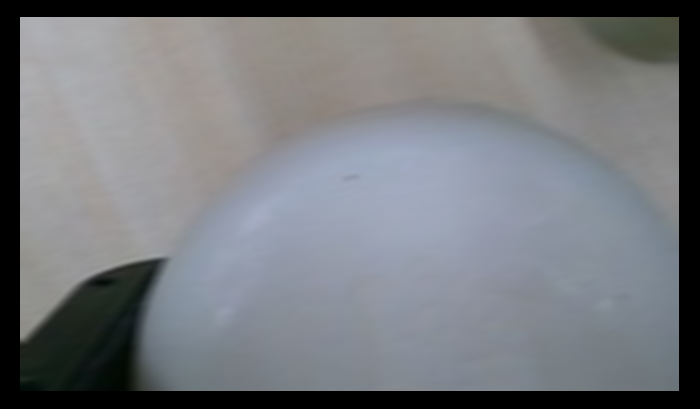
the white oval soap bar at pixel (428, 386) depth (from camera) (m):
0.065
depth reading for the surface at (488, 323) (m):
0.065
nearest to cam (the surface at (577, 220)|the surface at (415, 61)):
surface at (577, 220)
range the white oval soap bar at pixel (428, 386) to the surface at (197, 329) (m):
0.023
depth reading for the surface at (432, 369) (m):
0.065
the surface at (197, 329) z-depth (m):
0.069
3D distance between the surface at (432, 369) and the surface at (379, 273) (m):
0.010
